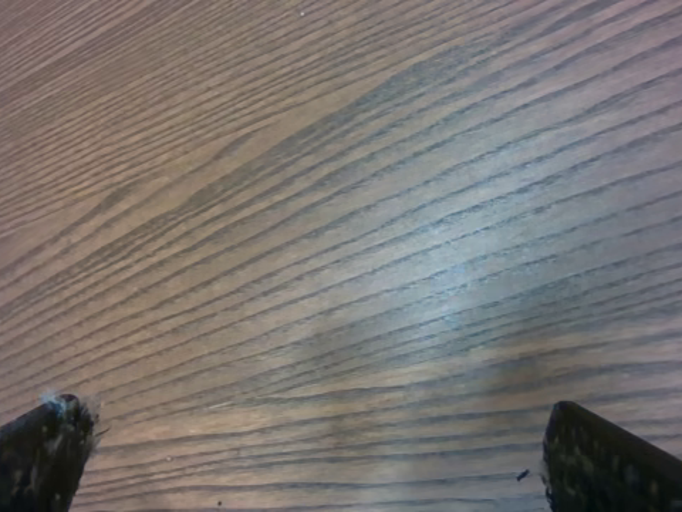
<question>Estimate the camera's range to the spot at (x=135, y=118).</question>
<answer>24.0 cm</answer>
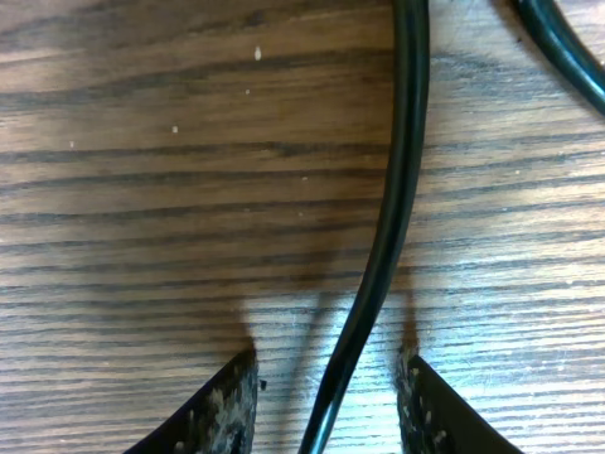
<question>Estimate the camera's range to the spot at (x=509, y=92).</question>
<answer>6.4 cm</answer>
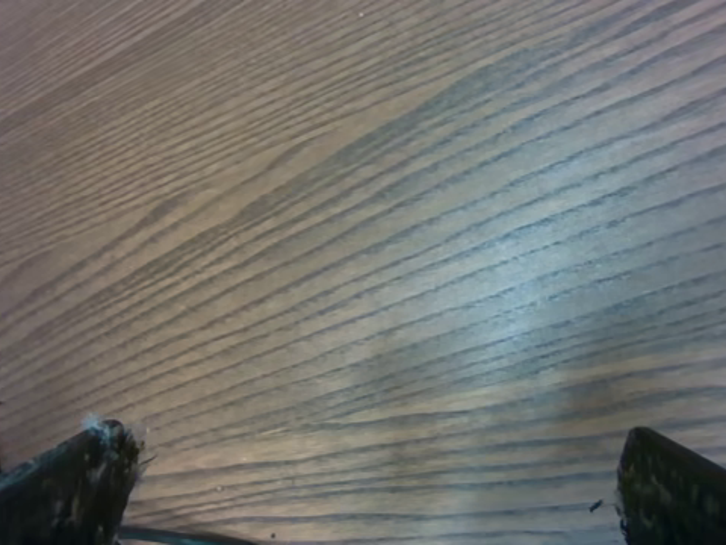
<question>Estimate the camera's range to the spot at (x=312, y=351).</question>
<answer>20.7 cm</answer>
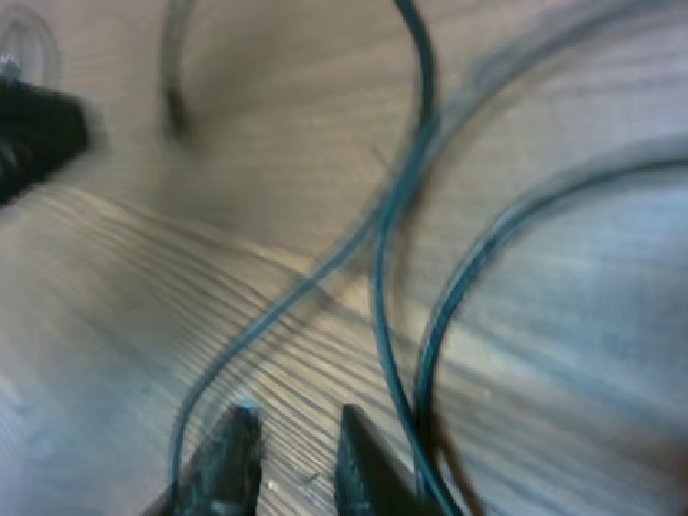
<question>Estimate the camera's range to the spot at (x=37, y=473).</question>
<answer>29.2 cm</answer>
